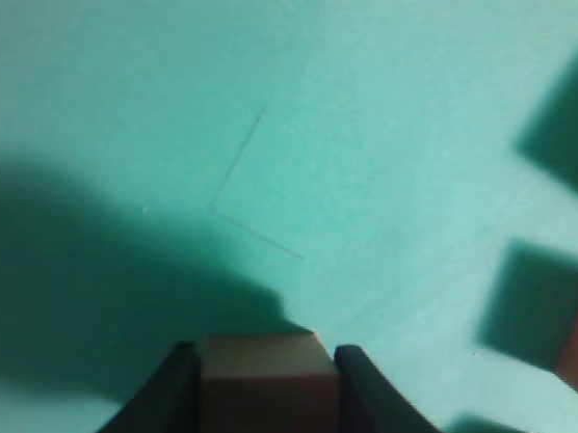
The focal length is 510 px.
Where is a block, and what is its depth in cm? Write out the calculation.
Position in the image: (270, 386)
Opposite edges: (202, 415), (337, 415)
Apparent span = 337 − 202 = 135 px
True span ≈ 2.8 cm
Depth = focal length × true span ÷ apparent span = 510 × 2.8 ÷ 135 = 10.6 cm
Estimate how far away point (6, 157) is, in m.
0.128
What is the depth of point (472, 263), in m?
0.137
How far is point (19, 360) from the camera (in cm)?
13.7
